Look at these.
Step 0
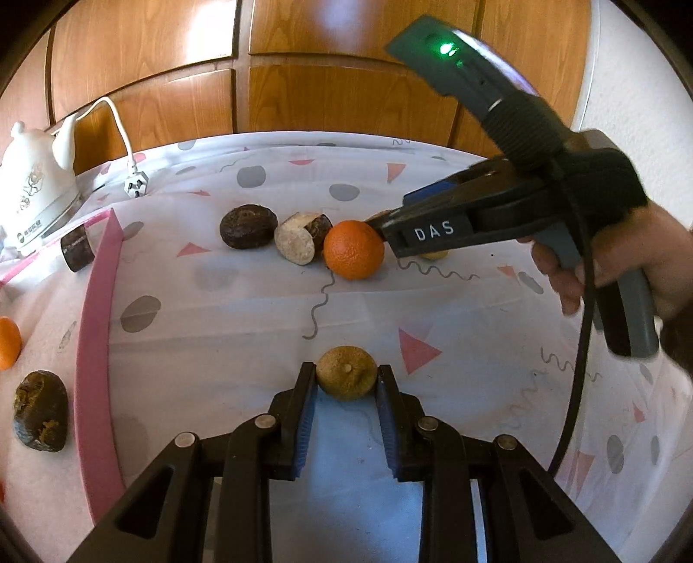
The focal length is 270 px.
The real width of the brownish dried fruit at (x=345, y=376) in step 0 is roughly 2.6 centimetres.
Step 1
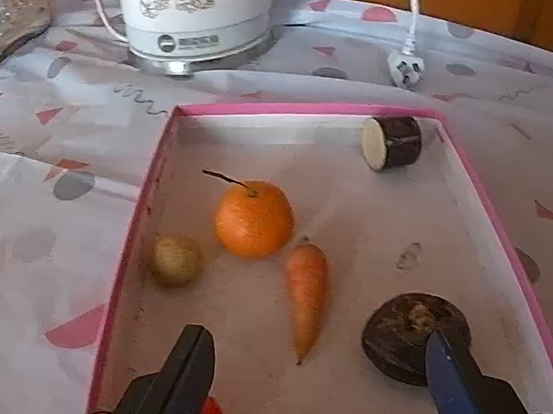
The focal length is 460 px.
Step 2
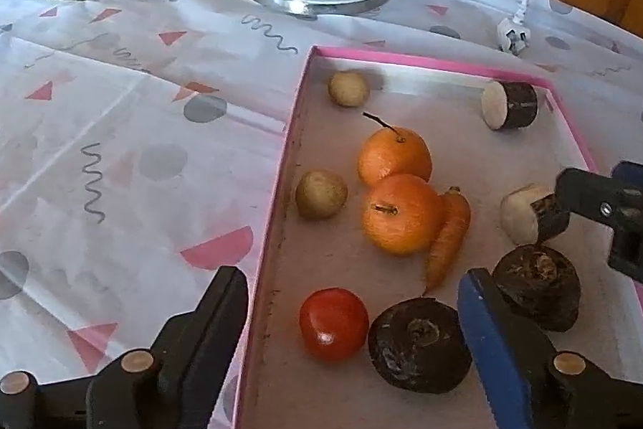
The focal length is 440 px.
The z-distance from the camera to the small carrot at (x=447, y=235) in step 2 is 21.2 centimetres.
